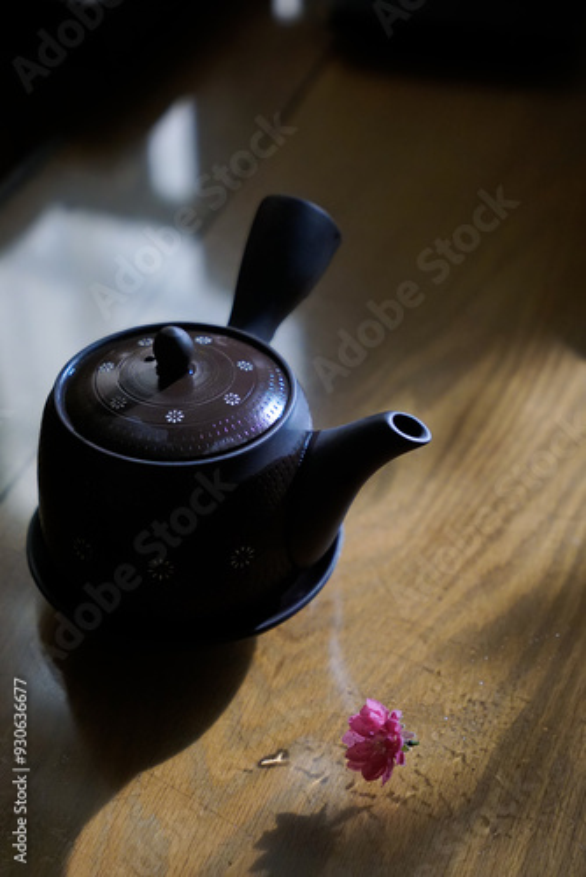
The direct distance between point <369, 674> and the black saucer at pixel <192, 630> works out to 7.5 cm.
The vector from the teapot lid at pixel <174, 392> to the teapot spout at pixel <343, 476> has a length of 6.7 cm.
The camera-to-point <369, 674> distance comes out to 56.4 cm.
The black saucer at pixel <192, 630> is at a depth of 53.6 cm.
